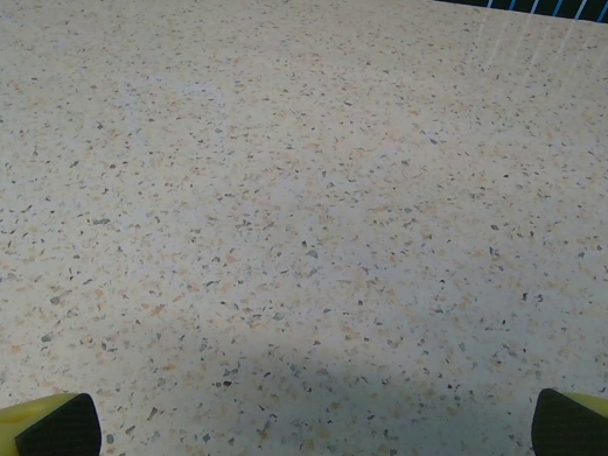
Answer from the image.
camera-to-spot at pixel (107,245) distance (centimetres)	20.9
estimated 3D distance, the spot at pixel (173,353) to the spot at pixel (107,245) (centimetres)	6.5
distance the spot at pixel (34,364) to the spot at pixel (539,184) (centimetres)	25.0
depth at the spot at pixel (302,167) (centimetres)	24.6
